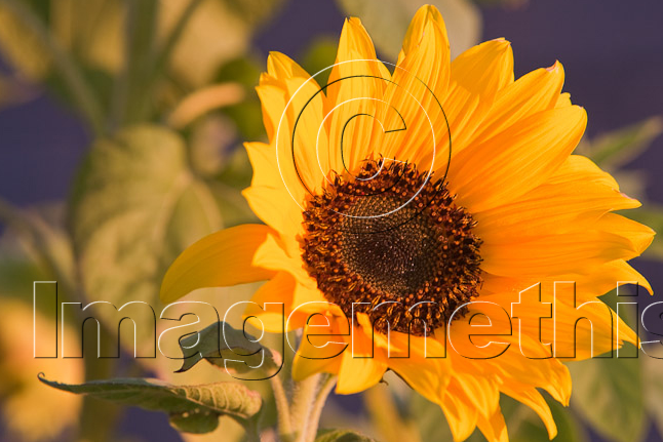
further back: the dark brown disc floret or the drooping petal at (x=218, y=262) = the dark brown disc floret
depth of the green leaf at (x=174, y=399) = 301 mm
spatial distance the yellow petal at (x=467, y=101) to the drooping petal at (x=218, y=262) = 83 mm
